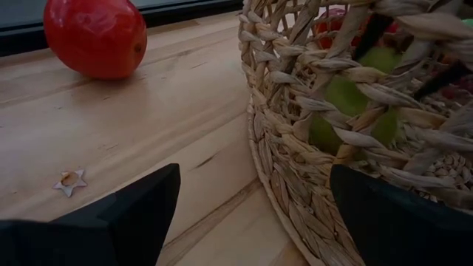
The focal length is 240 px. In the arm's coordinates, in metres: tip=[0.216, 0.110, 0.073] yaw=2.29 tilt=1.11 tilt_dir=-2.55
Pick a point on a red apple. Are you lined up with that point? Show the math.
Red apple: pixel (94, 35)
Where the gripper would land if it went straight down: (222, 241)
Gap right in the image ~ -0.129 m
Gap up in the image ~ 0.137 m
Image right, in the arm's axes = (cos(yaw), sin(yaw)) = (cos(2.29), sin(2.29)) = (-0.659, 0.752)
Image up, in the arm's axes = (-sin(yaw), cos(yaw)) = (-0.752, -0.659)
Move = gap right * image right + gap up * image up = -0.129 * (-0.659, 0.752) + 0.137 * (-0.752, -0.659) = (-0.018, -0.187) m
Target = tip + move = (0.216, 0.110) + (-0.018, -0.187) = (0.198, -0.077) m
Distance to move = sqrt((-0.018)**2 + (-0.187)**2) = 0.188 m
Lined up (within 0.02 m)? 0.188 >= 0.02, so no
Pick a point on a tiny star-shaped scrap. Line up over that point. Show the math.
Tiny star-shaped scrap: pixel (71, 181)
Where the gripper would land if it went straight down: (222, 241)
Gap right in the image ~ -0.116 m
Gap up in the image ~ 0.034 m
Image right, in the arm's axes = (cos(yaw), sin(yaw)) = (cos(2.29), sin(2.29)) = (-0.659, 0.752)
Image up, in the arm's axes = (-sin(yaw), cos(yaw)) = (-0.752, -0.659)
Move = gap right * image right + gap up * image up = -0.116 * (-0.659, 0.752) + 0.034 * (-0.752, -0.659) = (0.051, -0.110) m
Target = tip + move = (0.216, 0.110) + (0.051, -0.110) = (0.267, 0.000) m
Distance to move = sqrt(0.051**2 + (-0.110)**2) = 0.121 m
Lined up to begin with (within 0.02 m)? 0.121 >= 0.02, so no
